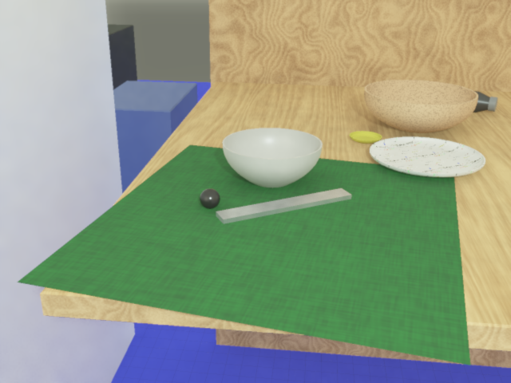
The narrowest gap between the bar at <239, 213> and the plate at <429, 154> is 111 mm.
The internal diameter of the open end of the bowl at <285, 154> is 140 mm.
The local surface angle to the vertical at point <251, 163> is 11°.
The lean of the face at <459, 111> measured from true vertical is 9°.
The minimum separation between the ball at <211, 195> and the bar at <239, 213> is 13 mm.
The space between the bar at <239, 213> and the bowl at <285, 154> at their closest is 28 mm.
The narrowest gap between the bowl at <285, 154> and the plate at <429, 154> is 110 mm.
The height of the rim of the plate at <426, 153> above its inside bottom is 11 mm.
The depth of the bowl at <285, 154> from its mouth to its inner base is 54 mm.
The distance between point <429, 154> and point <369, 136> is 129 mm.
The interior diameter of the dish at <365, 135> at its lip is 54 mm.
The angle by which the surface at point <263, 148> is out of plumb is 35°.
